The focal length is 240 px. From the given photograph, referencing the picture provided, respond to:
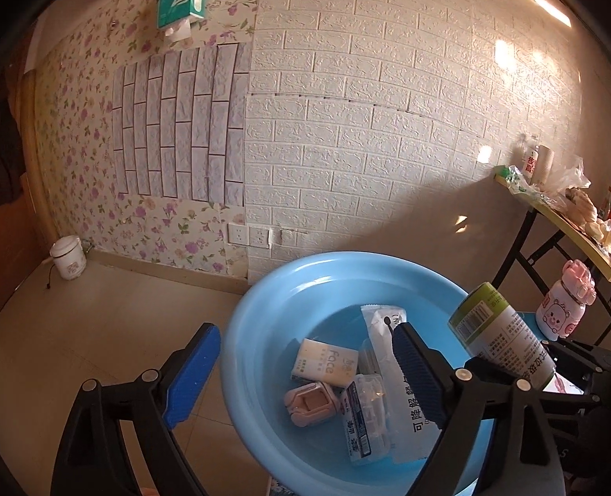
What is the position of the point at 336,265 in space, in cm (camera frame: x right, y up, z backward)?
(3.4, -2.0, -26.2)

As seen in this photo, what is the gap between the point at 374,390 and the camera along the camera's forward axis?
16.9 centimetres

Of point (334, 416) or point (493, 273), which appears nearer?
point (334, 416)

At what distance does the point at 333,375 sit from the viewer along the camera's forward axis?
20.9 cm

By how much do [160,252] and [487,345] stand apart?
1230mm

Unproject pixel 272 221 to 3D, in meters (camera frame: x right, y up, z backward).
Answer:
(-0.121, 0.096, -0.871)

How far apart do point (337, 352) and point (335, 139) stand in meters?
0.65

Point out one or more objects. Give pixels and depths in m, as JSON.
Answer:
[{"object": "soap pack", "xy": [326, 363], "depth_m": 0.219}, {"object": "long sachet", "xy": [400, 384], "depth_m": 0.159}, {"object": "pink case", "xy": [308, 402], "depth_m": 0.180}]

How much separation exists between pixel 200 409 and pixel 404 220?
3.289ft

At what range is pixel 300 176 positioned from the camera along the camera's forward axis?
770mm

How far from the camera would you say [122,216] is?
935 millimetres

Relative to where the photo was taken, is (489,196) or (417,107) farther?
(489,196)

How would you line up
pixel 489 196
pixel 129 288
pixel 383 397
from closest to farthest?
1. pixel 383 397
2. pixel 489 196
3. pixel 129 288

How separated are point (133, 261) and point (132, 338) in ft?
1.49

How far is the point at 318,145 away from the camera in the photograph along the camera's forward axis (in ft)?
2.32

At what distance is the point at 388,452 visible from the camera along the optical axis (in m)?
0.12

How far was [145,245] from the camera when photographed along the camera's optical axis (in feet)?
3.32

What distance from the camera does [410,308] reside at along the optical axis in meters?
0.26
